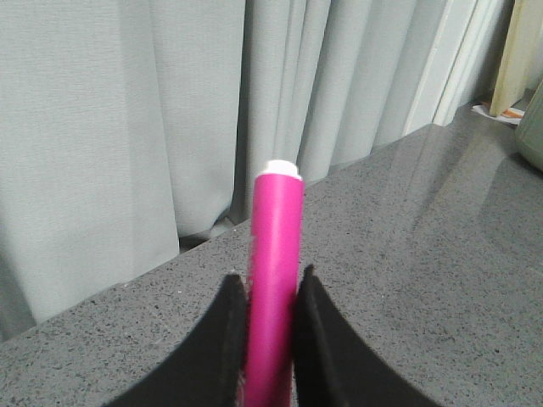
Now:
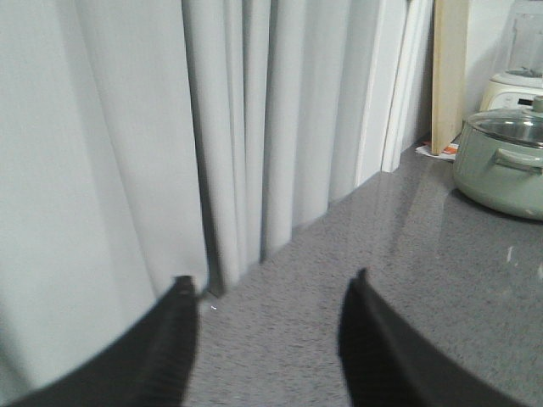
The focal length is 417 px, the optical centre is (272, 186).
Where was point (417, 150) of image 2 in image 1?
[474, 109]
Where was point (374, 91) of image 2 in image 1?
[446, 26]
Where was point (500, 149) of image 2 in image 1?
out of view
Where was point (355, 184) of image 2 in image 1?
[404, 133]
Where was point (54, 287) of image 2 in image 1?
[58, 161]
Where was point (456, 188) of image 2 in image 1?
[517, 153]
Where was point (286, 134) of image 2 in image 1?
[345, 49]
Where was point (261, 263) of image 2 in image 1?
hidden
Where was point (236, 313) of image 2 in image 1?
hidden
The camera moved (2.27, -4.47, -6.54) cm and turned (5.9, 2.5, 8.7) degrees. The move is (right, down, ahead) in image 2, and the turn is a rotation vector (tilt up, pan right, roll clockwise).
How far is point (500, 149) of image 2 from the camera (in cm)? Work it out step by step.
Match in image 1: out of view, so can't triangulate
Depth by eye ≈ 67.5 cm
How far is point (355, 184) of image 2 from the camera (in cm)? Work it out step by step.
Match in image 1: (404, 133)
Lens distortion: small
Corrected for the turn = (404, 133) rotated by (-5.9, -2.5, -8.7) degrees = (377, 159)
Shift in y = 159 − 184 = -25 px
Pixels from centre = 159 − 186 = -27 px
Depth = (focal length × move down − pixels from centre × move ahead) / shift = (417 × (-4.47) − (-27) × (-6.54)) / (-25) = (-1863.99 − 176.58) / (-25) = -2040.57 / (-25) = 81.6 cm
